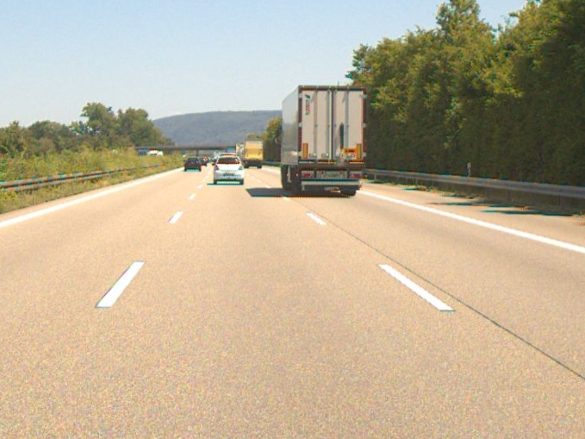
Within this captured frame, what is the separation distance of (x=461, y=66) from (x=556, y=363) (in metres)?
58.0

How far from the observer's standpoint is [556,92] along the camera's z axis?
50.7 m

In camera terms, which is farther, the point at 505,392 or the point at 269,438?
the point at 505,392

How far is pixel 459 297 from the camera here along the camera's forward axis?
15.3 metres

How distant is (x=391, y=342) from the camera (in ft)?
38.1

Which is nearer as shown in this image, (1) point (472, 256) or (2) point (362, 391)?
(2) point (362, 391)

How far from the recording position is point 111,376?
31.7ft

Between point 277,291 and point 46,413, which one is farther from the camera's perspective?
point 277,291

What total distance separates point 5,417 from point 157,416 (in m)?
0.89

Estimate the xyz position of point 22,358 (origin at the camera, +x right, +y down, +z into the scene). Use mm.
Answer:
(-2035, 992, 10482)

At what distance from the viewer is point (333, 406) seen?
28.3 ft

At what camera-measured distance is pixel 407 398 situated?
9.04m

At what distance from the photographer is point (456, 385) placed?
961cm

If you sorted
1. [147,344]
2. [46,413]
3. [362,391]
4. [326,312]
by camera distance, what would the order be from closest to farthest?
[46,413] → [362,391] → [147,344] → [326,312]

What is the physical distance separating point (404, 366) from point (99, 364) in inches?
88.2

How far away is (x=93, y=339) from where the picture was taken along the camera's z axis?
1151 centimetres

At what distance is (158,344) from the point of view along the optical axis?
1132cm

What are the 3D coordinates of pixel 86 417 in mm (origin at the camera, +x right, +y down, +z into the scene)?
(-1199, 1095, 8133)

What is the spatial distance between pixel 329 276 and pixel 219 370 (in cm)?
793

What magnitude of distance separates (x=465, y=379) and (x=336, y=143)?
139 ft

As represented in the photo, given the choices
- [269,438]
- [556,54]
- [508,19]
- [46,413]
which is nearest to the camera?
[269,438]

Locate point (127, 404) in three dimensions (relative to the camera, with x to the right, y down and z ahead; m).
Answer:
(-1.01, 1.08, 8.59)

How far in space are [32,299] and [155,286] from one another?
186 centimetres
